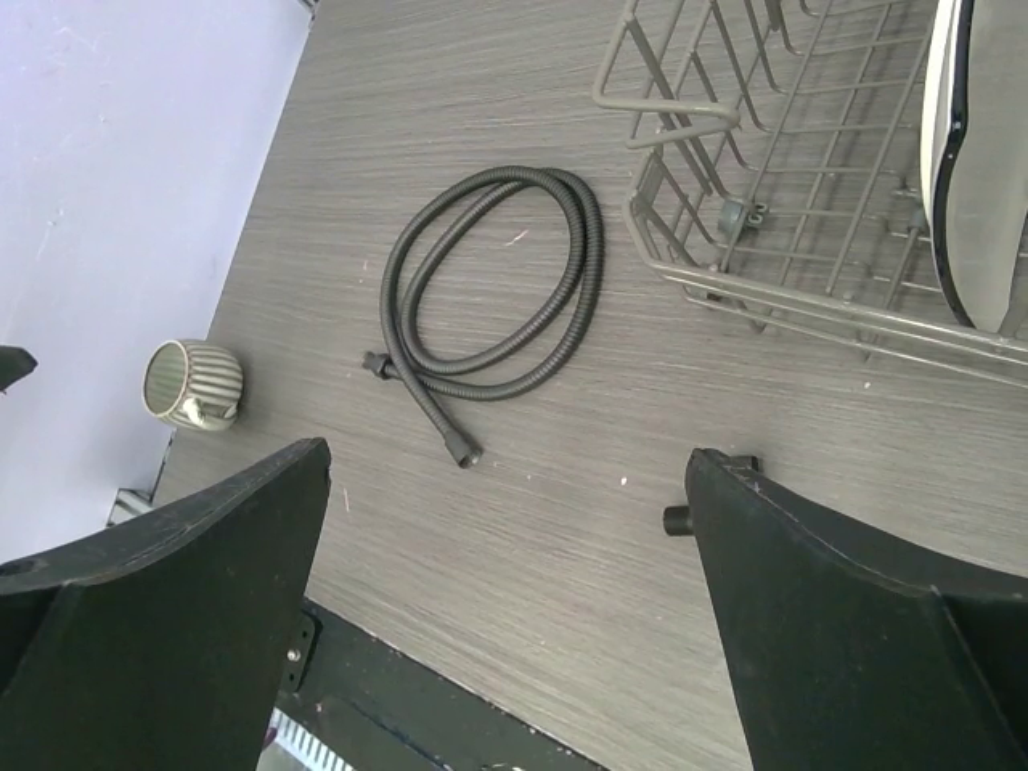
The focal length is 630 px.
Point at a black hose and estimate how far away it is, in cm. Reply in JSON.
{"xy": [426, 373], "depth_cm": 56.8}
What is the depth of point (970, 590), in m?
0.063
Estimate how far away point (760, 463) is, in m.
0.414
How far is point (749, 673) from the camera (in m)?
0.109
